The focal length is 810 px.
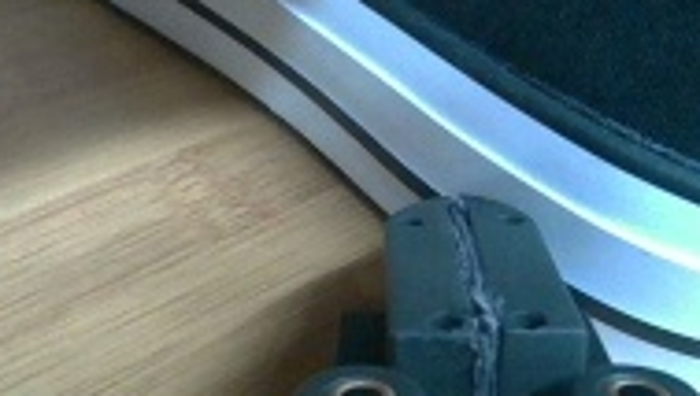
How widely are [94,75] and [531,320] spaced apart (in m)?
0.097

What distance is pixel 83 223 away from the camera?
11.9cm

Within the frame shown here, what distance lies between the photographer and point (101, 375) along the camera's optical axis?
102mm

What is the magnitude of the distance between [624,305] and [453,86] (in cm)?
3.4

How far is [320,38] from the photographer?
11.5 cm

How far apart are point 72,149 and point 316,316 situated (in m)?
0.048

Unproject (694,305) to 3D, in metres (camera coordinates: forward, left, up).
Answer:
(0.093, -0.041, -0.013)

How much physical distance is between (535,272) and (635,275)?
2.1 centimetres

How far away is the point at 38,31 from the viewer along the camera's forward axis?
14.9 centimetres

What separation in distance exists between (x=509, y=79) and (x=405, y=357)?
0.040 metres

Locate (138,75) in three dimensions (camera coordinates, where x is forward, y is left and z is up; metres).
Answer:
(0.144, 0.037, 0.021)

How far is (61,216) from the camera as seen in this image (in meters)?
0.119

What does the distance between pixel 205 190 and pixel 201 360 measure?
0.031 metres

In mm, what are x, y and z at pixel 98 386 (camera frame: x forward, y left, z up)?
(100, 31, -24)

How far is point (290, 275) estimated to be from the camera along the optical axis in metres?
0.118

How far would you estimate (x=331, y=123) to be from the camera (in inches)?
4.85

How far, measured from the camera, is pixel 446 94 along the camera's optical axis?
10.3 cm

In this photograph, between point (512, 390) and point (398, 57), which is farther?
point (398, 57)

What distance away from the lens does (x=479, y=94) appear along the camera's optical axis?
0.099 meters

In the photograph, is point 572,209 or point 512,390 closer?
point 512,390
